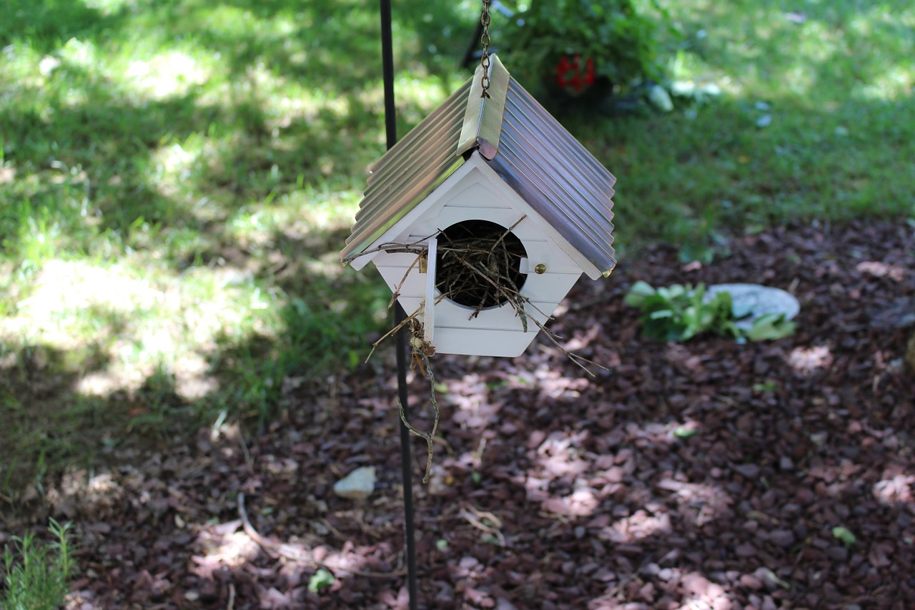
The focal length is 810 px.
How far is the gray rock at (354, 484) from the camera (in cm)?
296.9
